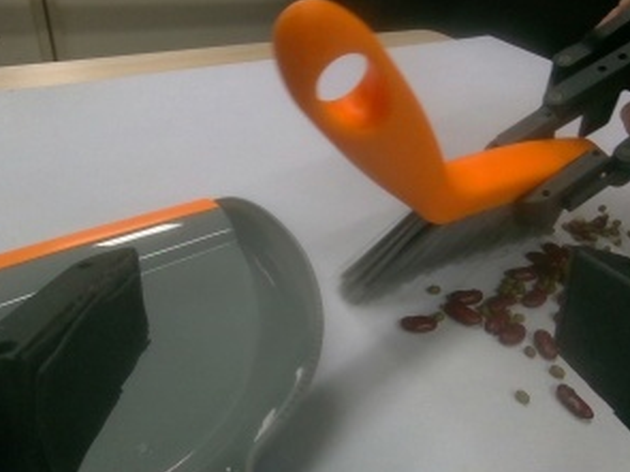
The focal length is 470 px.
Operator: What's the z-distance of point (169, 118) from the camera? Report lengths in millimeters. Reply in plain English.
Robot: From where the picture was taken, point (169, 118) is about 329 millimeters away.
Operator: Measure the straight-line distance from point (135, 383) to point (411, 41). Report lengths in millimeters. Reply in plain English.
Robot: Going straight from point (135, 383) to point (411, 41) covers 588 millimeters.
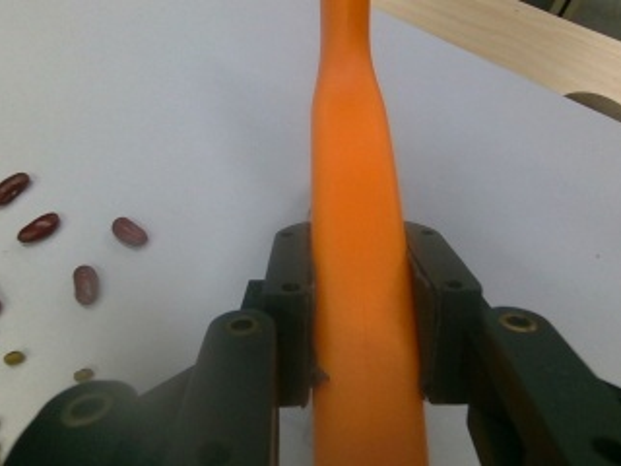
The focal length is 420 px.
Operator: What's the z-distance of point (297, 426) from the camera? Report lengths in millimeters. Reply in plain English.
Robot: From where the picture was taken, point (297, 426) is about 139 millimeters away.
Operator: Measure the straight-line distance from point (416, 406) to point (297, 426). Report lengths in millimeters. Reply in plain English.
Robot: Going straight from point (416, 406) to point (297, 426) covers 75 millimeters.
